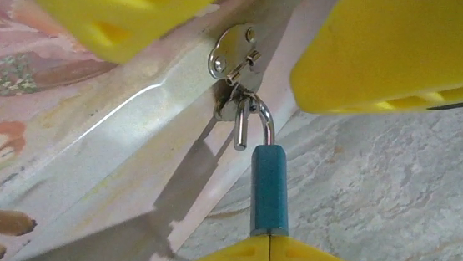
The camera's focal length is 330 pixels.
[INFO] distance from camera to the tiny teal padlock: 0.096 m
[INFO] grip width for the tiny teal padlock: 0.011 m
